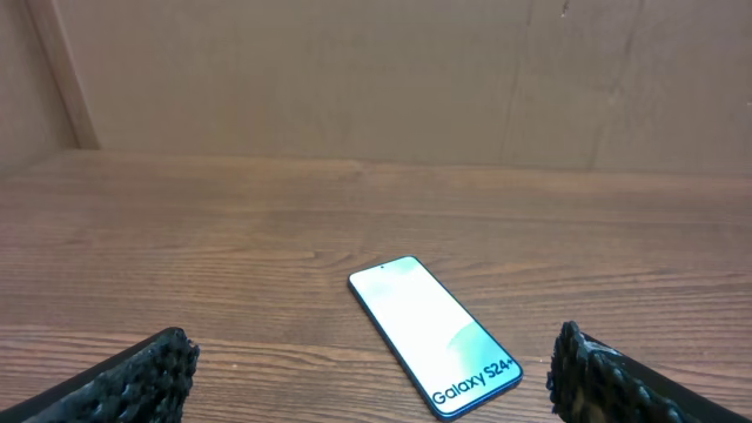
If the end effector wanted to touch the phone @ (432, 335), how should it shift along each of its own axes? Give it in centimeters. The hand-frame displacement from the fingertips to the phone @ (432, 335) is 4.5 centimetres to the right, 15.0 centimetres down and 15.9 centimetres forward.
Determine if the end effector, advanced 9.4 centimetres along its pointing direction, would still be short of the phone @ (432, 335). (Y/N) Y
